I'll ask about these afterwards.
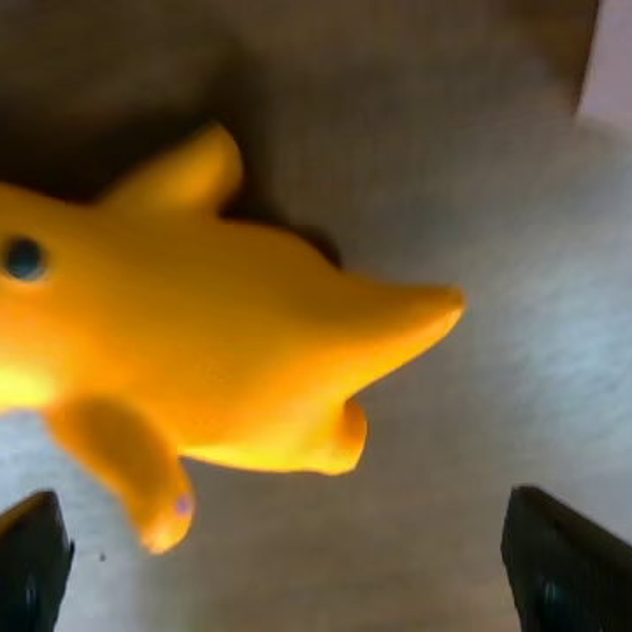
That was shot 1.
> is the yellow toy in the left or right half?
Left
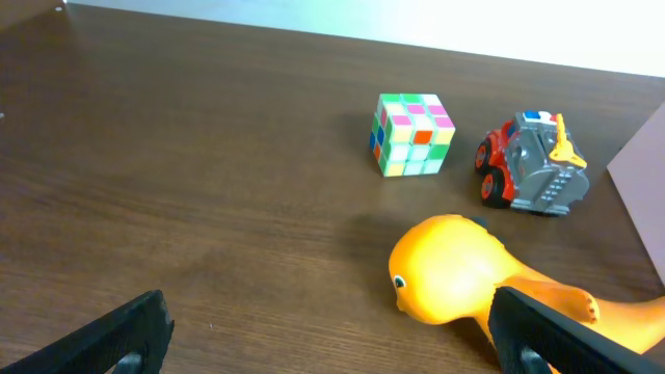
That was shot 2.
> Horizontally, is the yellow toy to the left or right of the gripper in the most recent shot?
Right
